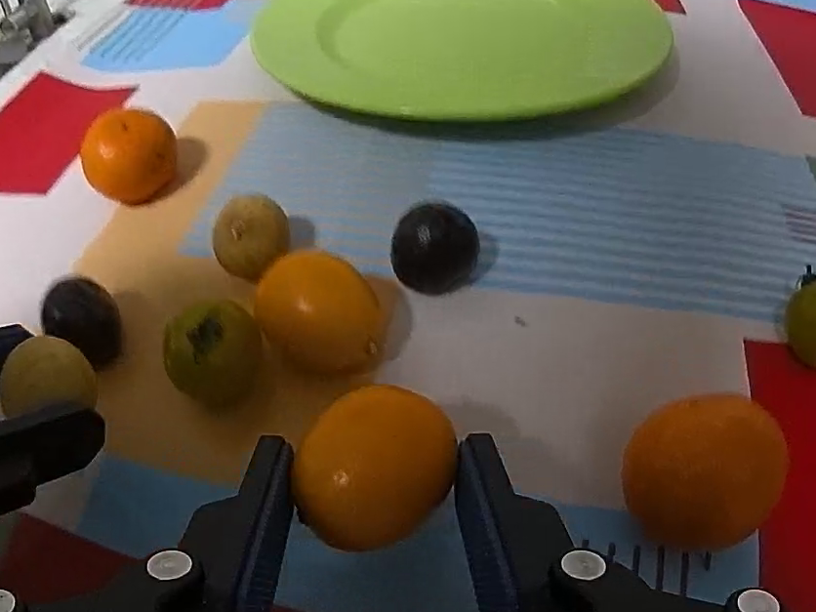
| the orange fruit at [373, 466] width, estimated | 3.3 cm. |
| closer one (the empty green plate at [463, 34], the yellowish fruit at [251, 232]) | The yellowish fruit. |
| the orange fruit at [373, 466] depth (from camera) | 10.4 cm. |
